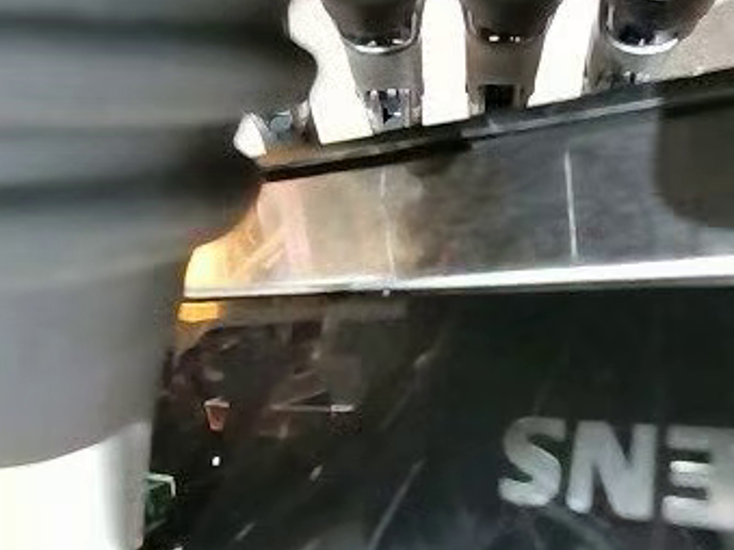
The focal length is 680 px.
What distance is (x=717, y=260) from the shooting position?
0.074 m

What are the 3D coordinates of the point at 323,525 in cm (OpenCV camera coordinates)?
(-0.5, 3.1, 8.2)

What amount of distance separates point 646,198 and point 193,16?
2.12 inches

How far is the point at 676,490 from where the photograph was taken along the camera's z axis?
68mm

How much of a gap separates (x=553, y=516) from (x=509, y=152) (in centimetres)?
4.7

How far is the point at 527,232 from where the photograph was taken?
88 mm

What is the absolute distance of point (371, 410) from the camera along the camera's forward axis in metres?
0.087

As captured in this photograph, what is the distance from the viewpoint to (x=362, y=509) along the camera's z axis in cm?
8.1

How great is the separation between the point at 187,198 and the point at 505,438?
44 mm

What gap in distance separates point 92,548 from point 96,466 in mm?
12

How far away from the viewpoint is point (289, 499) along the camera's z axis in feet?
0.286

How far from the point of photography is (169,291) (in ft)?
0.210

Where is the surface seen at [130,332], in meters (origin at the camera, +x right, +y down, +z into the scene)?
(-0.021, 0.005, 0.063)

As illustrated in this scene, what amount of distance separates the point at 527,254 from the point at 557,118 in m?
0.019

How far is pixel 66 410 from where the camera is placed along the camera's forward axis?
0.064m

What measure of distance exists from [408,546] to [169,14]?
58 mm

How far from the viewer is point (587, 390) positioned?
7.6 cm

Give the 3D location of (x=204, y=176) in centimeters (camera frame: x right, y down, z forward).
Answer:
(-1.3, -0.8, 5.9)
